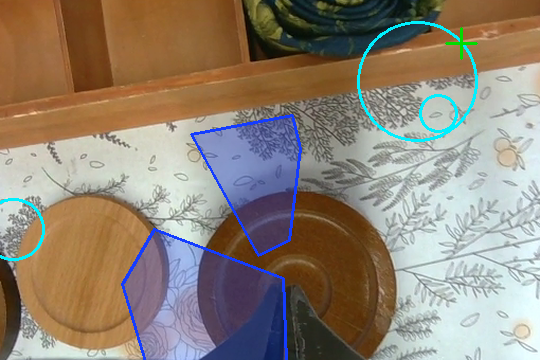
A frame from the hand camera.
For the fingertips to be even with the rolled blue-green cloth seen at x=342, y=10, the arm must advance 123 mm.
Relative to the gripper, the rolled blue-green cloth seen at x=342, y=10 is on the right.
